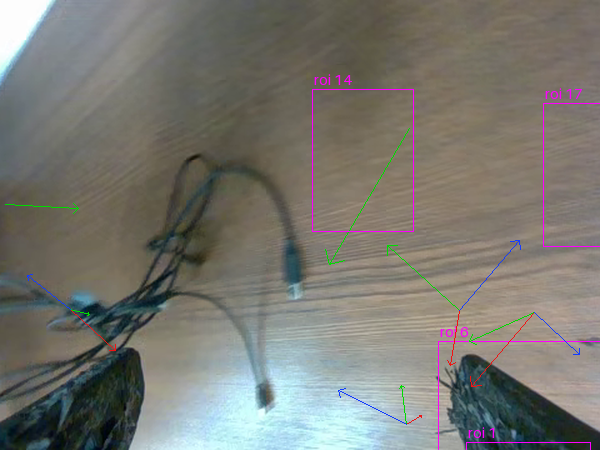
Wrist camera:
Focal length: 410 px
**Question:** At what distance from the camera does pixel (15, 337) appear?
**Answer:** Roughly 808 mm.

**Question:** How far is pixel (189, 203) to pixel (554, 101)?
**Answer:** Looks like 318 mm.

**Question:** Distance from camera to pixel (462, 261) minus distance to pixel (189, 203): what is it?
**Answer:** Depth difference is -151 mm.

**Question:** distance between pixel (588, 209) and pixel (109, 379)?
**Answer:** That's roughly 237 mm.

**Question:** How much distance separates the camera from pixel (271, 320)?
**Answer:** The camera is 370 mm from pixel (271, 320).

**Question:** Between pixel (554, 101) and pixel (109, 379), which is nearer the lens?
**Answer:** That would be pixel (109, 379).

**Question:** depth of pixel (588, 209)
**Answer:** Estimated at 213 mm.

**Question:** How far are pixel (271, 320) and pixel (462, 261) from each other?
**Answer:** Around 182 mm.

